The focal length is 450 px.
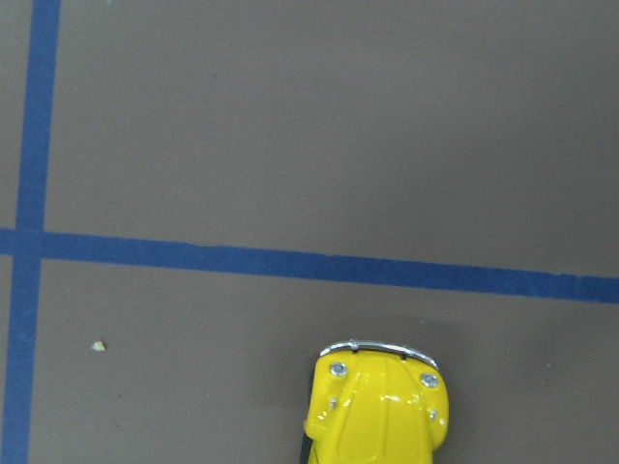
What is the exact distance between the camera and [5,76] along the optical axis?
0.16 metres

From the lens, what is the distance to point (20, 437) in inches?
6.55

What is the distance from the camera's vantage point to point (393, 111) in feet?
0.56

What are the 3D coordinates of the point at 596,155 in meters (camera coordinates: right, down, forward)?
(0.111, -0.031, 0.174)

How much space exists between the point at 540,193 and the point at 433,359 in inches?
2.99

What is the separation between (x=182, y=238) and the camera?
0.548 ft

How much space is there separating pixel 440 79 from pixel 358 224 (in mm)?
63

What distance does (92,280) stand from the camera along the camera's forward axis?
0.544ft

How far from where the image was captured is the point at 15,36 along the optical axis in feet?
0.53

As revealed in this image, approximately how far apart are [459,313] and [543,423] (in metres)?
0.06

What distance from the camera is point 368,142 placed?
0.555ft

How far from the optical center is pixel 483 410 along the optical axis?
0.17m

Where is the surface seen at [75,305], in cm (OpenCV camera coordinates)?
(-8.6, 2.7, 16.6)

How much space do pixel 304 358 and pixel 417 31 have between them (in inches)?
5.14

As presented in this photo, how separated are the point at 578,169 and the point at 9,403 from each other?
9.19 inches

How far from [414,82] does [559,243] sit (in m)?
0.08

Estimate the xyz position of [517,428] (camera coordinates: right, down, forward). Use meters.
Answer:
(0.082, 0.077, 0.176)

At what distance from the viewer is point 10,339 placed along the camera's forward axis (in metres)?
0.17
